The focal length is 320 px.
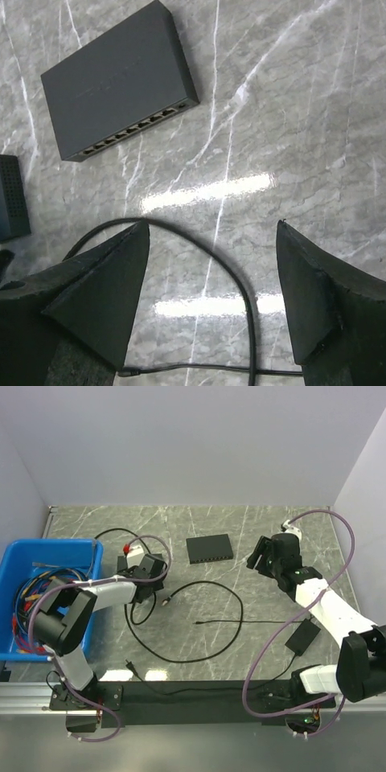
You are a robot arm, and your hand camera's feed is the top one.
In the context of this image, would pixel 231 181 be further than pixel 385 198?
Yes

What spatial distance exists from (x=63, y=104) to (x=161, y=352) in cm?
27.3

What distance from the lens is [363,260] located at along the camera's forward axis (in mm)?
235

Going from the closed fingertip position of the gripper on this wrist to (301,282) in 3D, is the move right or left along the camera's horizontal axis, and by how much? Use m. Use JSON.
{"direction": "right", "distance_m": 0.026}

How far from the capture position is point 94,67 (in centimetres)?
32.3

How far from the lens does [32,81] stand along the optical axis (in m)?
0.401

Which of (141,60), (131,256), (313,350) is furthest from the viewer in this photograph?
(141,60)

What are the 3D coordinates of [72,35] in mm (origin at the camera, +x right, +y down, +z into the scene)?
(-136, -179, 370)

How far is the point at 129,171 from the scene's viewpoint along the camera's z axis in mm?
336

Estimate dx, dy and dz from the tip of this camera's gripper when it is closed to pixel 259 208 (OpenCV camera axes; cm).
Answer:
(4.9, -0.4, 12.4)

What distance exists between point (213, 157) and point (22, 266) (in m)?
0.287

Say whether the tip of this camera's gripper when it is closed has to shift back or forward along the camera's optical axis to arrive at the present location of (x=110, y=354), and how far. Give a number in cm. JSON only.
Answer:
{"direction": "back", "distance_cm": 4.5}

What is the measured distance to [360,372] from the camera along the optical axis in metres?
0.062

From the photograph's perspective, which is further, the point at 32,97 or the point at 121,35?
the point at 32,97

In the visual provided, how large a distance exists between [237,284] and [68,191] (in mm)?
220

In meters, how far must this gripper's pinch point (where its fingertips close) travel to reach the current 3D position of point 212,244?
0.148

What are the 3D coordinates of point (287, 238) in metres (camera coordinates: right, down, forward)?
(0.037, 0.018, 0.122)

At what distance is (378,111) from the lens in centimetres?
23.0

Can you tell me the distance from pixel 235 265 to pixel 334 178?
0.115 meters

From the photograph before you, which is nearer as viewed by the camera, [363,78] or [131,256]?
[131,256]

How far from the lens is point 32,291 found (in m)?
0.072

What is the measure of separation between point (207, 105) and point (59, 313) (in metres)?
0.250

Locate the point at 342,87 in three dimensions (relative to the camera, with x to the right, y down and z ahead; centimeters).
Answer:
(11.9, -8.4, 24.1)

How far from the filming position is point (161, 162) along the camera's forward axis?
318 millimetres

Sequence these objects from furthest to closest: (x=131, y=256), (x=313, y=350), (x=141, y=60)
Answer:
(x=141, y=60) → (x=131, y=256) → (x=313, y=350)

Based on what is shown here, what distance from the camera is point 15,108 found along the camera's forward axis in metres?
0.415

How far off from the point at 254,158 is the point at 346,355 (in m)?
0.222
